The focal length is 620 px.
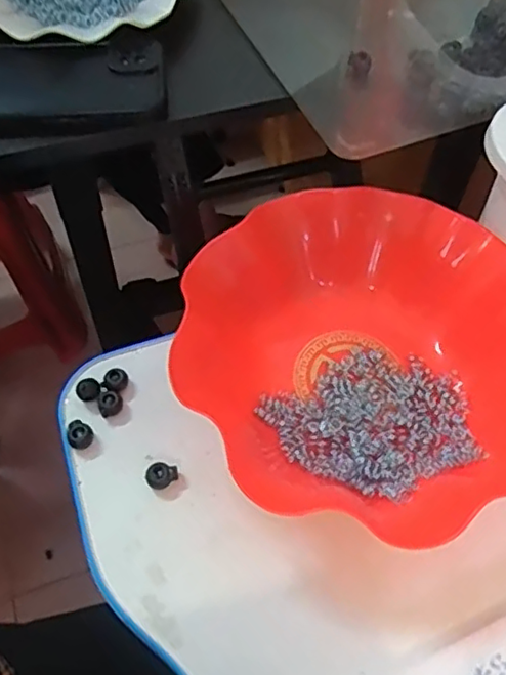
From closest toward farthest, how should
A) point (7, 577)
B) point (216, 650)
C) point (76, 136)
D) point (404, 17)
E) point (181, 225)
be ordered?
point (216, 650) → point (76, 136) → point (404, 17) → point (181, 225) → point (7, 577)

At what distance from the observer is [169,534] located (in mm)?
370

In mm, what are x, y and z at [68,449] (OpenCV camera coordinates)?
(-116, 70, 393)

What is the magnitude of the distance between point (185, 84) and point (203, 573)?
0.324 metres

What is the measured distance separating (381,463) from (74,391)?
198 millimetres

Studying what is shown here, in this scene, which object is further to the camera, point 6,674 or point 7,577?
point 7,577

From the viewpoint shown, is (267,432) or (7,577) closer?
(267,432)

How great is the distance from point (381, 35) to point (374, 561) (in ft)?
1.204

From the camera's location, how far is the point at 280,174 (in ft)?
1.962

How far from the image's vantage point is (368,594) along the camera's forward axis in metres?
0.358

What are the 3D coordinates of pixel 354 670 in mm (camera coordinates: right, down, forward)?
(53, 173, 338)

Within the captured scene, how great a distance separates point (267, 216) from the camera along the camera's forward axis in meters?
0.413

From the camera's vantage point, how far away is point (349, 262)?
17.20 inches

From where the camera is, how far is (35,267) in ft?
3.193

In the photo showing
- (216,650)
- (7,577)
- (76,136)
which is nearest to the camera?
(216,650)

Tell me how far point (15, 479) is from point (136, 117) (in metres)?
0.823

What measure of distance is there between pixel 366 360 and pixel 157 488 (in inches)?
6.29

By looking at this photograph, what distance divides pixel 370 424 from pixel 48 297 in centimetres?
76.0

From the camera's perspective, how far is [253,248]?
1.371 feet

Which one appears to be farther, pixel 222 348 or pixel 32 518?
pixel 32 518

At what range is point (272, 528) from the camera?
37.4 cm

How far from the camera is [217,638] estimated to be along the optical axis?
344 mm

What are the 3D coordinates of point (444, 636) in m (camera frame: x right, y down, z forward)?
(0.101, 0.158, 0.344)
